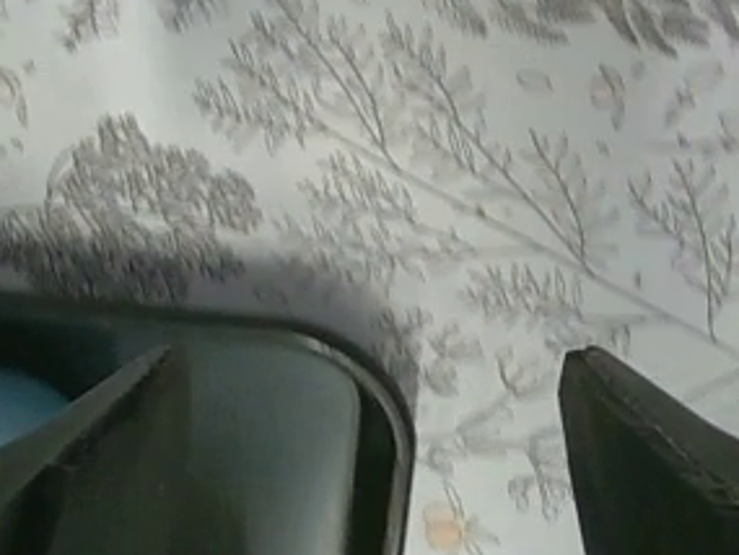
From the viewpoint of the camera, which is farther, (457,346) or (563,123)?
(457,346)

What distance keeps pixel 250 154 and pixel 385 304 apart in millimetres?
54

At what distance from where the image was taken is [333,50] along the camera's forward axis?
0.787ft

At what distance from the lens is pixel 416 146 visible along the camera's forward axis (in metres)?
0.25

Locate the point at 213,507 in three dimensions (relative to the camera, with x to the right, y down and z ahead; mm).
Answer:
(-46, 68, 305)

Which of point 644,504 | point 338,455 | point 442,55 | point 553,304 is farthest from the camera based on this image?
point 338,455

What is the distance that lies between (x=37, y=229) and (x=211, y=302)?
4.9cm

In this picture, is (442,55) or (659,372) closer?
(442,55)

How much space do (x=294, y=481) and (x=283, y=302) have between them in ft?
0.19

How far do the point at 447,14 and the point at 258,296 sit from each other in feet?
0.30

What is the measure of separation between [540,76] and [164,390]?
0.458 feet

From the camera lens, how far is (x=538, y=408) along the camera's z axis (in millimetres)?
284

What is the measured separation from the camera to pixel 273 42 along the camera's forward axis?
0.24 metres

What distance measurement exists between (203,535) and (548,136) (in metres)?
0.16

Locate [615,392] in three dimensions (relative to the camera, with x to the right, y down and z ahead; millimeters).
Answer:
(30, 14, 123)

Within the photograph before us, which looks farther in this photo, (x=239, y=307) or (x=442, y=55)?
(x=239, y=307)

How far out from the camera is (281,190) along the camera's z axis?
0.845ft

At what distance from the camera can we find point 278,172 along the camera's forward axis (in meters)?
0.26

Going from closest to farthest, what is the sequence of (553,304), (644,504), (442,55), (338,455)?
(644,504)
(442,55)
(553,304)
(338,455)

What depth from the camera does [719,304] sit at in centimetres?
26.5

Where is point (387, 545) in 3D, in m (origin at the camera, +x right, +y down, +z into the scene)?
(0.005, 0.073, 0.278)

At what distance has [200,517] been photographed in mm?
308

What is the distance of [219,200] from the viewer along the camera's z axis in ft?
0.85
